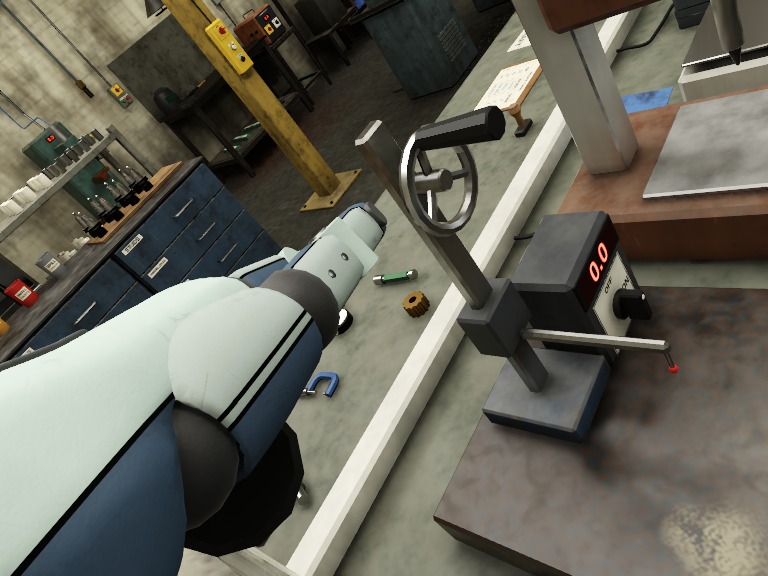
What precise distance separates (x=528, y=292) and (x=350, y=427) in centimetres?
42.9

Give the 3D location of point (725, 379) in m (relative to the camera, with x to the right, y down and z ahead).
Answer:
(0.340, 0.091, 0.553)

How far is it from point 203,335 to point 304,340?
0.02 metres

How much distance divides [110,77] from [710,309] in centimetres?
578.9

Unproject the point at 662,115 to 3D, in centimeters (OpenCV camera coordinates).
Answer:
(42.8, -26.5, 85.2)

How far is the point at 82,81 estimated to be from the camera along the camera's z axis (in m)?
5.04

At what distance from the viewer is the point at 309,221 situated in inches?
154.24

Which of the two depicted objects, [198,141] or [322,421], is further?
[198,141]

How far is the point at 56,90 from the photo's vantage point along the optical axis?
4.90 meters

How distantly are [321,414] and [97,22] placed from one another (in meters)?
5.54

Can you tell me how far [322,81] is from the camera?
6614 millimetres

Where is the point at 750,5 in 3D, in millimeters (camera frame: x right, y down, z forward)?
(587, -453, 889)

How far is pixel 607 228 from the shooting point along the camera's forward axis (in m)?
0.61

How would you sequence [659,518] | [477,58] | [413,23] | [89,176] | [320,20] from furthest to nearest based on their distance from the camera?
[320,20] > [89,176] > [477,58] > [413,23] > [659,518]

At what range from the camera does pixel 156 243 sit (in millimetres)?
2495

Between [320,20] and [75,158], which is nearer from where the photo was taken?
[75,158]

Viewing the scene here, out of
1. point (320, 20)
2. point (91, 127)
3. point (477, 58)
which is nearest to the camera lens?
point (477, 58)

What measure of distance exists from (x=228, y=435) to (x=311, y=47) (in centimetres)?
733.3

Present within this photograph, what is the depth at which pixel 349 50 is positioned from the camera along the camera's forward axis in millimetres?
6944

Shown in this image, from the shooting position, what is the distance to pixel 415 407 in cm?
81.7

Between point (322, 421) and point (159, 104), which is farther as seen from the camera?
point (159, 104)

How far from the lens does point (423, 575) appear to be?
2.152ft

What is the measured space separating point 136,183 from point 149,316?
282.3 cm
